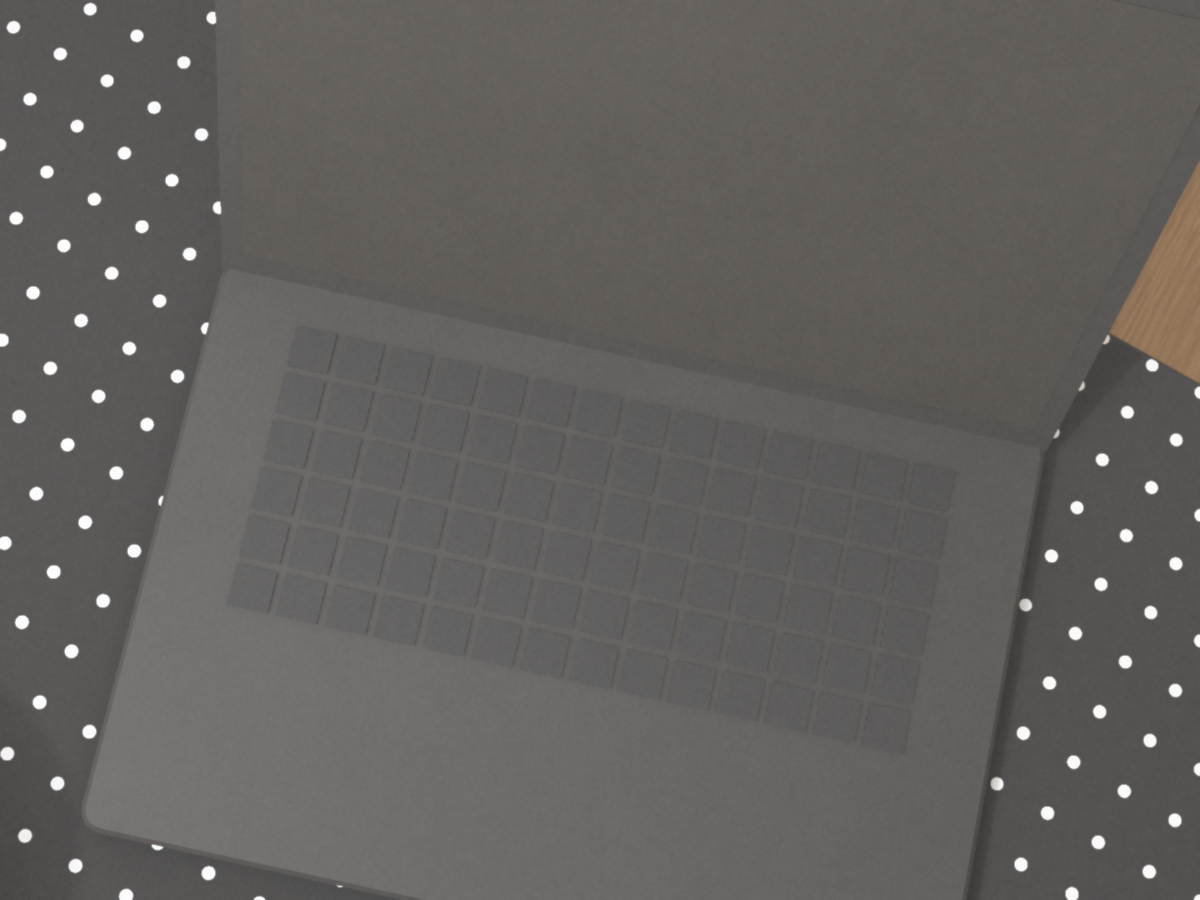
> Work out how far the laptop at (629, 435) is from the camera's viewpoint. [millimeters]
650
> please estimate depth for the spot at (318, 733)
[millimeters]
629
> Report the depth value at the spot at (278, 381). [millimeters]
649
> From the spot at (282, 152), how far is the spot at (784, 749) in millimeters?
290
